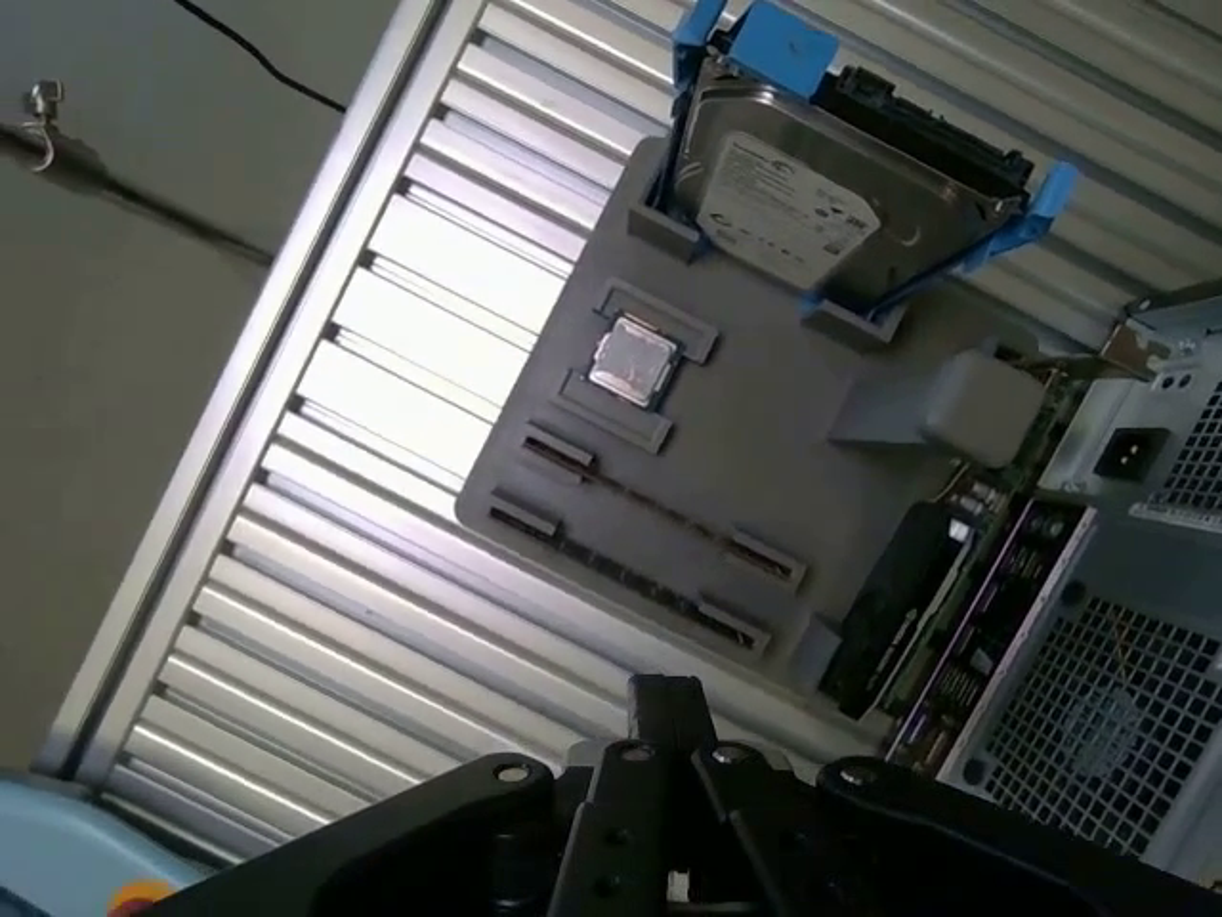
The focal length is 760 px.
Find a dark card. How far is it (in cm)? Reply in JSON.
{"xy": [900, 602], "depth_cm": 29.7}
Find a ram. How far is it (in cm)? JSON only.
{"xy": [655, 511], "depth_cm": 36.0}
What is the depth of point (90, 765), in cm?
37.6
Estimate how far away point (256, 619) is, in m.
0.373
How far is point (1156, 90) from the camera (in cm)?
35.9
